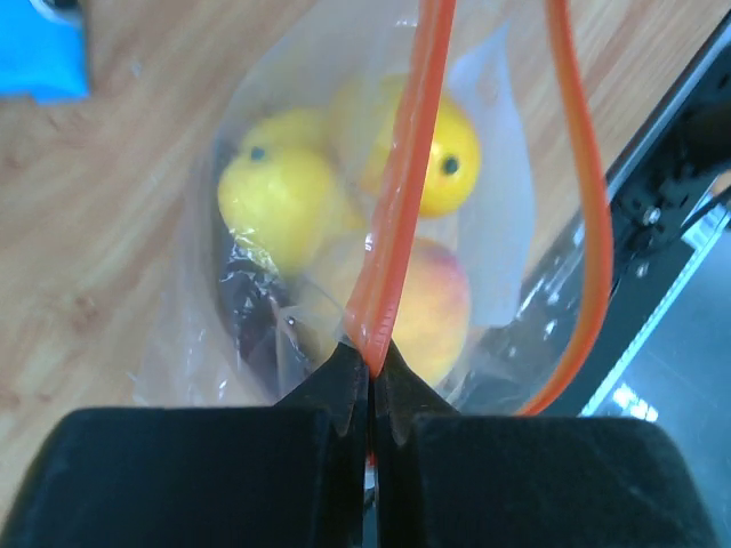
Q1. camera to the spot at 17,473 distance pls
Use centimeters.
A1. 33.9 cm

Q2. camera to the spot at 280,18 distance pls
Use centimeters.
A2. 34.3 cm

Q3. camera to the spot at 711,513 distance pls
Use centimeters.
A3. 46.9 cm

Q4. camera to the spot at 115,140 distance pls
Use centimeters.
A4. 32.9 cm

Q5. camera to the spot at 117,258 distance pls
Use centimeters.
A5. 33.7 cm

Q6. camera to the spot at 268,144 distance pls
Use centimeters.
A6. 21.3 cm

